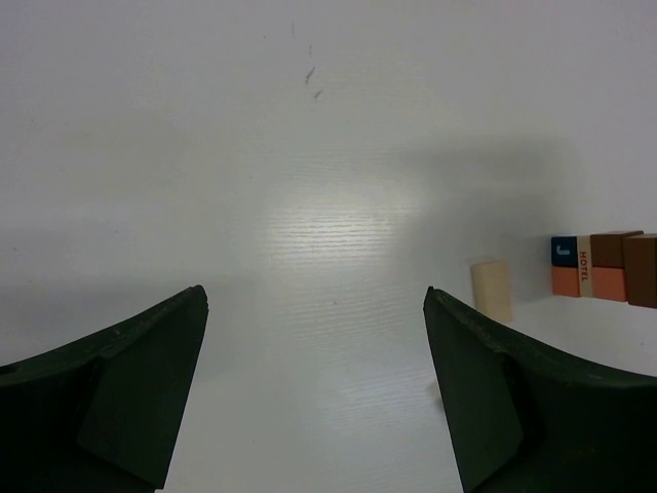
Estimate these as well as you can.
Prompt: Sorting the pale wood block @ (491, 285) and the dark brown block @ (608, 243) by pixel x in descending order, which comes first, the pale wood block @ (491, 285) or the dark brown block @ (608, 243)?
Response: The dark brown block.

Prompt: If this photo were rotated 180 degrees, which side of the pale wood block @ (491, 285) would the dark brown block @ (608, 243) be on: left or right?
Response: Left.

